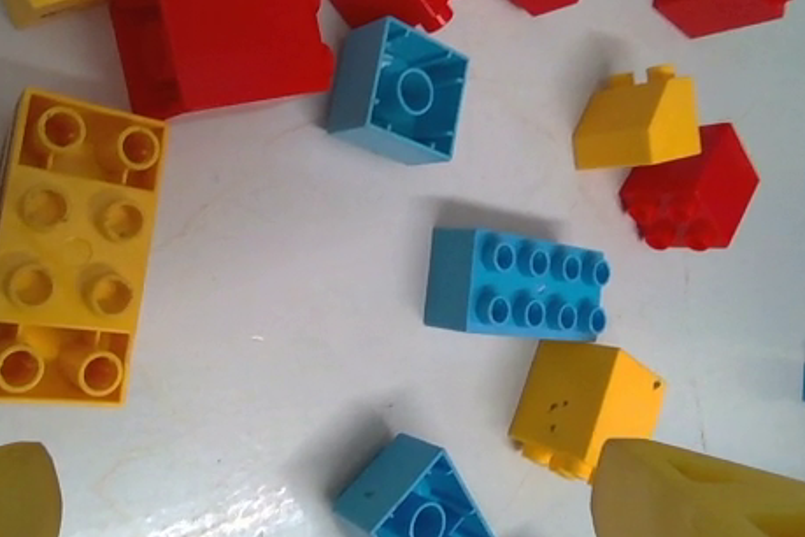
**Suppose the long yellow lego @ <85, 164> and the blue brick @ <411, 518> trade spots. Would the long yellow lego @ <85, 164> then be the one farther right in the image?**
Yes.

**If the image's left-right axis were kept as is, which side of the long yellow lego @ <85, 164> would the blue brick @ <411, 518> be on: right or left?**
Right.

